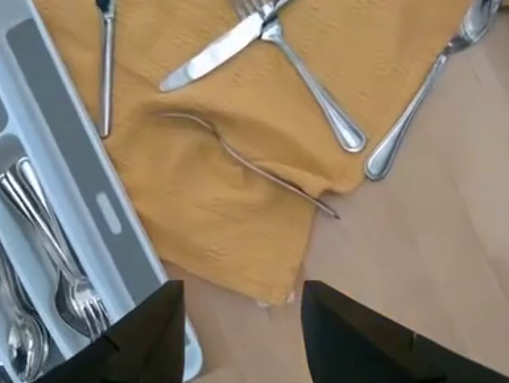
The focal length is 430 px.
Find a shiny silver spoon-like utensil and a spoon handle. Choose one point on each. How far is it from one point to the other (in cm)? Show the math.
Shiny silver spoon-like utensil: at (479, 16), depth ≈ 34.7 cm
Spoon handle: at (380, 161), depth ≈ 36.7 cm
Gap in the image plane ≈ 13.8 cm
Depth gap = 36.7 − 34.7 = 2.0 cm
Straight-line distance = √(gap in the image plane² + depth gap²) = √(13.8² + 2.0²) = 13.9 cm
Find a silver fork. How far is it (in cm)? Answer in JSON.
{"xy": [272, 33], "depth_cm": 37.7}
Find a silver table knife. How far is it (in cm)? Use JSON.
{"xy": [245, 33], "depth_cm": 38.0}
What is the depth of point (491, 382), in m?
0.059
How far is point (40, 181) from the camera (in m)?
0.376
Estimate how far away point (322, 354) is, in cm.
9.1
